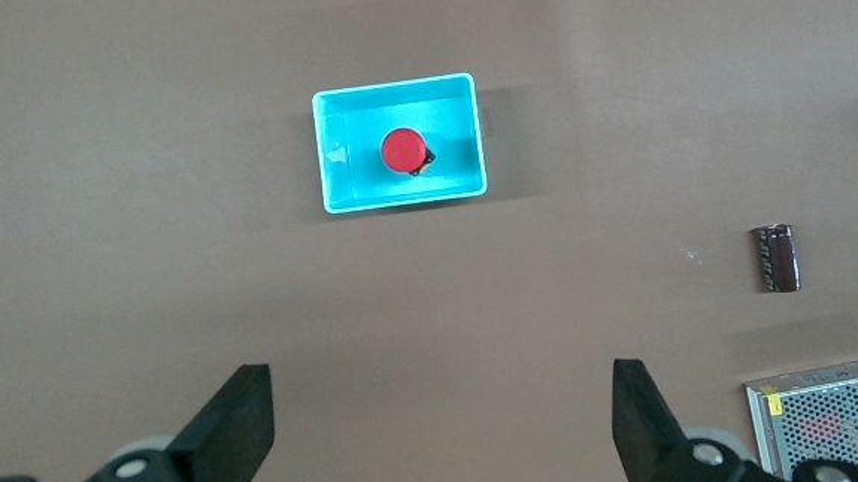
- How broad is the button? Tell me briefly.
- Around 39 mm, I'd say.
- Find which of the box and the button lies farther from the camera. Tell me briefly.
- The box is the farther one.
